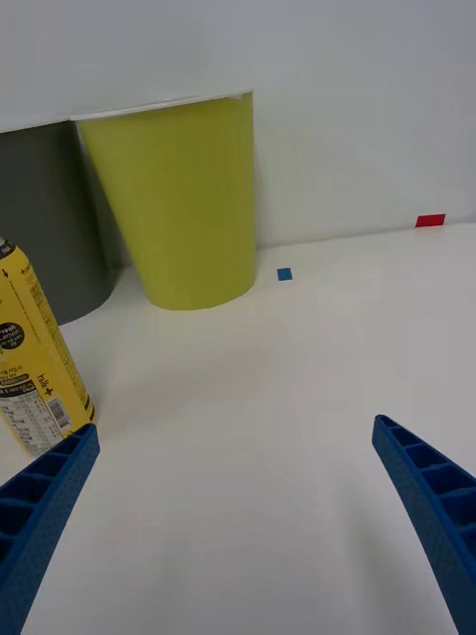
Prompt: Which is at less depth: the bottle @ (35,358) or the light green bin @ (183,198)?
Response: The bottle

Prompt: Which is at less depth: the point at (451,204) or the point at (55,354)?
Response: The point at (55,354)

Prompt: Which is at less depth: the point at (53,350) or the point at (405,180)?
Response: The point at (53,350)

